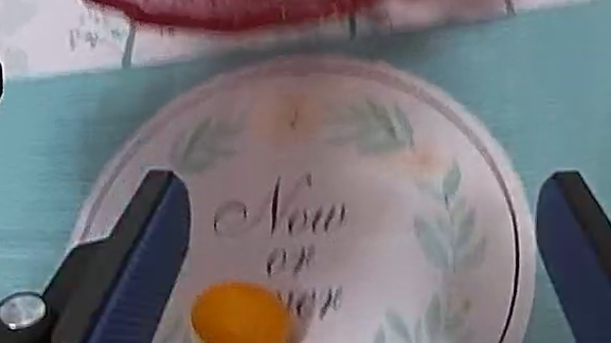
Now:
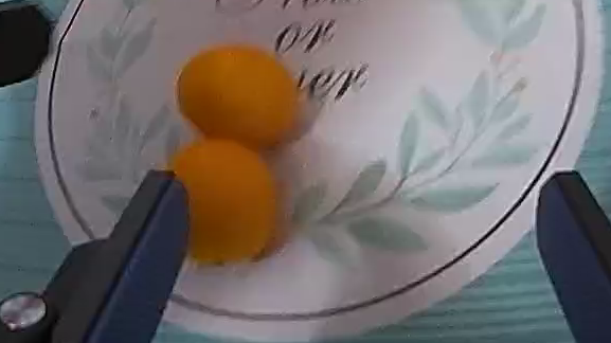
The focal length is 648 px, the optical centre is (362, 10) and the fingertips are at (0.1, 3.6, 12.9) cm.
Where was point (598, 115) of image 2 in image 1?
[530, 328]
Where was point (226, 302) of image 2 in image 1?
out of view
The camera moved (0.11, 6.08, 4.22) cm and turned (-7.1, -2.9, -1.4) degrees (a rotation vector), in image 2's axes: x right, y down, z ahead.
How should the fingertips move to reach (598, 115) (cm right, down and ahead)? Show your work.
Same point in image 1: (530, 328)
Lens distortion: too large to triangulate
Depth ~ 17.9 cm
Right of the camera ~ 6.9 cm
Down from the camera ~ 3.1 cm
Offset = (right, down, depth) - fingertips = (6.9, 3.1, 17.9) - (0.1, 3.6, 12.9) = (6.8, -0.5, 5.0) cm
Between the fingers? no
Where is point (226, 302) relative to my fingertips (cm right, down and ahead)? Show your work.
Same point in image 1: out of view, so can't triangulate
Depth ~ 16.7 cm
Right of the camera ~ -3.8 cm
Down from the camera ~ 8.2 cm
Offset = (right, down, depth) - fingertips = (-3.8, 8.2, 16.7) - (0.1, 3.6, 12.9) = (-3.9, 4.6, 3.8) cm
Between the fingers? no
